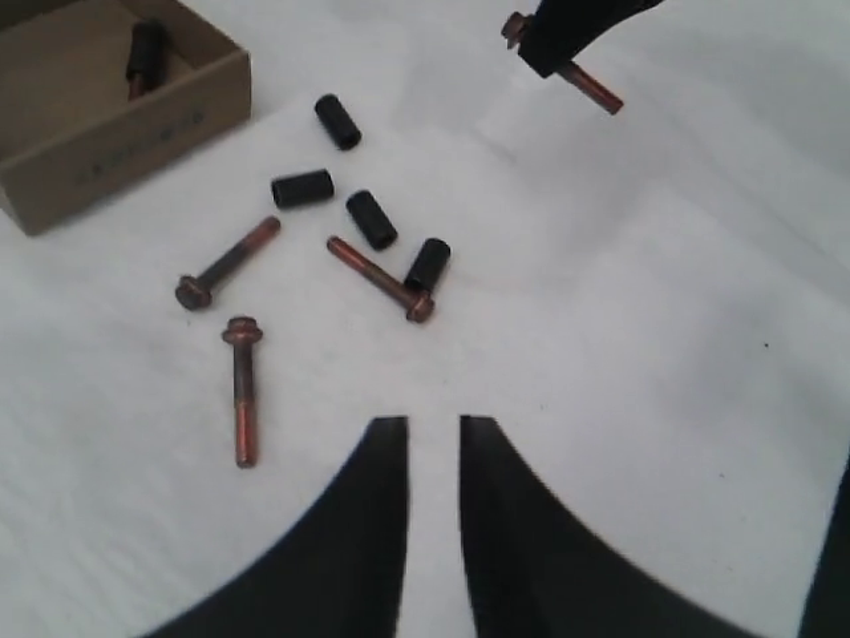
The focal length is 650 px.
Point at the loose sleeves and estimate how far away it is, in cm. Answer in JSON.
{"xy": [371, 221], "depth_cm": 39.6}
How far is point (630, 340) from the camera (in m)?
0.407
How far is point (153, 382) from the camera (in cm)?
33.5
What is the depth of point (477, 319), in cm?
39.3
